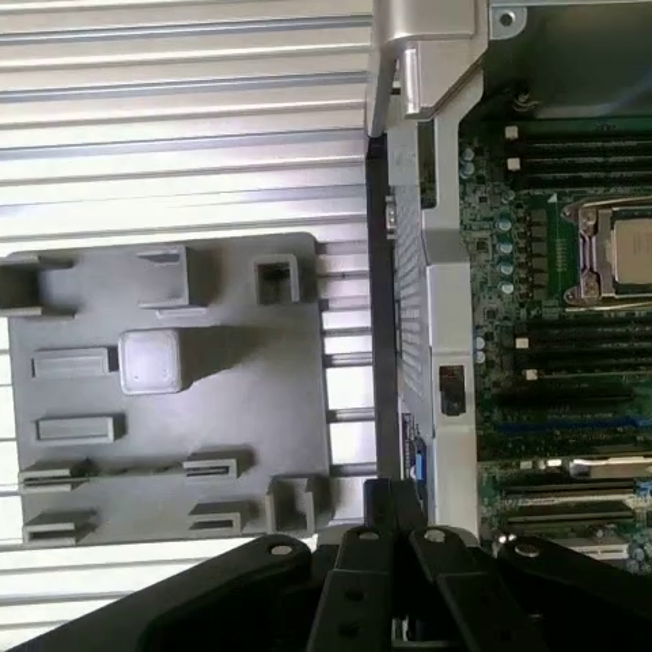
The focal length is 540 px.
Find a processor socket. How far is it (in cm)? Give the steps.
Position in the image: (639, 243)
Edge pixels: (636, 198), (637, 306)
Apparent span = √((637 - 636)² + (306 - 198)²) = 108 px
True span ≈ 7.3 cm
Depth = focal length × true span / apparent span = 540 × 7.3 / 108 = 36.5 cm
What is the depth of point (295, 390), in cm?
37.4
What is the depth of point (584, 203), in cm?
35.8
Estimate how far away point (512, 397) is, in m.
0.361
